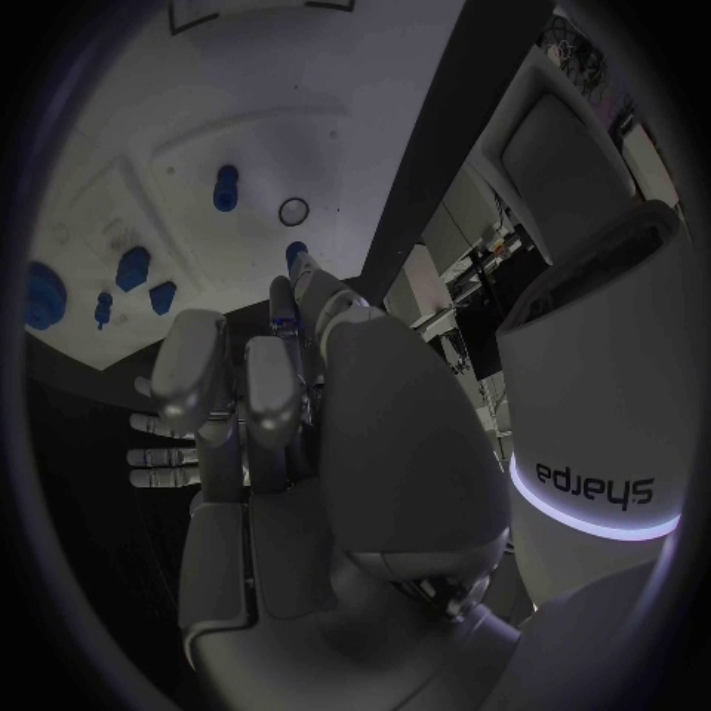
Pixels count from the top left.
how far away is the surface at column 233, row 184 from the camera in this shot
7.9 centimeters.
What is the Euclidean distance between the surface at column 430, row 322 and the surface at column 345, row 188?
148.7 centimeters.
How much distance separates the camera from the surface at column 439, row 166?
13.7 centimeters.
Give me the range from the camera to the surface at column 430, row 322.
147.7 centimeters.
